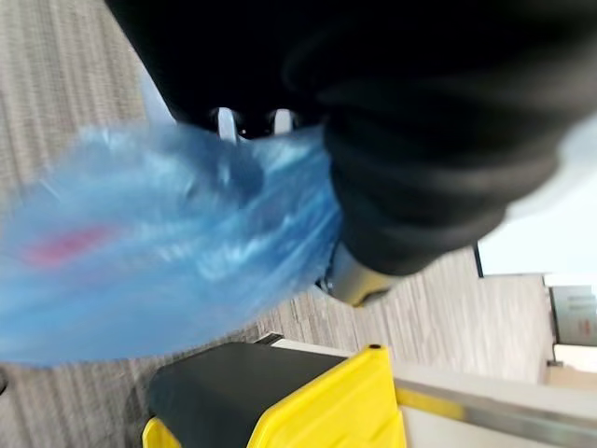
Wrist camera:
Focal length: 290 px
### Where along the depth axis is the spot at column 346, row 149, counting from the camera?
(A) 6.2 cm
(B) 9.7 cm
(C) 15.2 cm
(A)

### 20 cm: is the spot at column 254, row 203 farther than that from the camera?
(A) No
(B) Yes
(A)

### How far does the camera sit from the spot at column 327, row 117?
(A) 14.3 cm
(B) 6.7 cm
(B)

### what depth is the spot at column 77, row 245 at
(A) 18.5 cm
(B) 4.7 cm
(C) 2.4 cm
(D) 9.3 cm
(D)

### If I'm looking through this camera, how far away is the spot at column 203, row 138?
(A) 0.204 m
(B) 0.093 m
(B)

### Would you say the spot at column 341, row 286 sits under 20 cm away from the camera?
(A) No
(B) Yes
(B)

